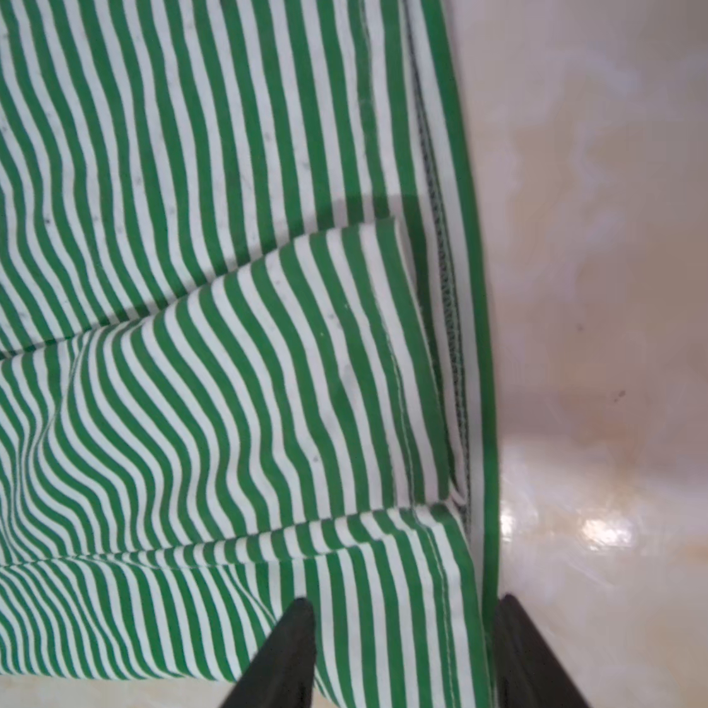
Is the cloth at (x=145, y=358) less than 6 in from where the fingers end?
Yes.
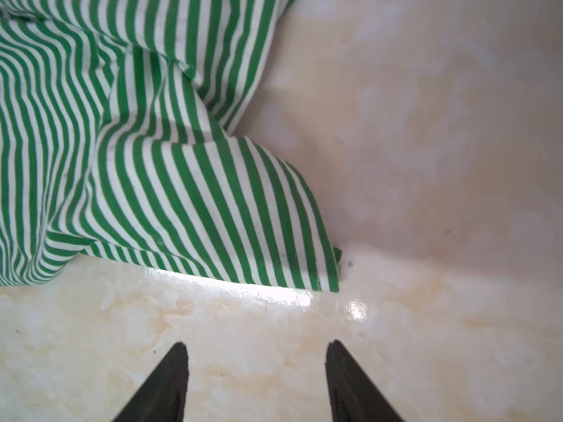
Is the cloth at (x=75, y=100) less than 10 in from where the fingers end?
Yes.
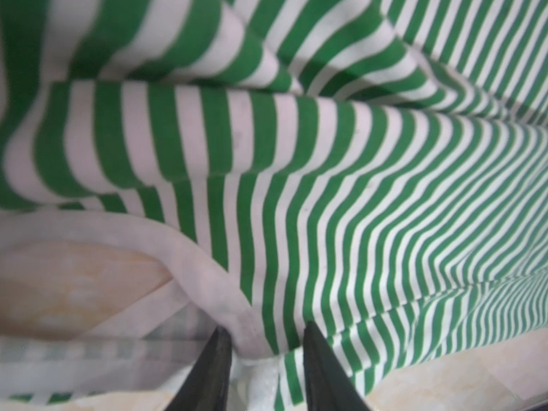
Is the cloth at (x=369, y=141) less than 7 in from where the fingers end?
Yes.
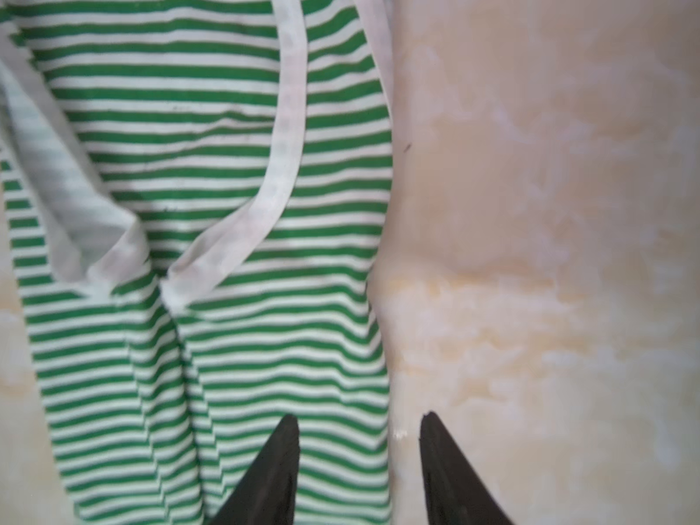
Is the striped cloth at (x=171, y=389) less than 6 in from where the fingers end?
Yes.
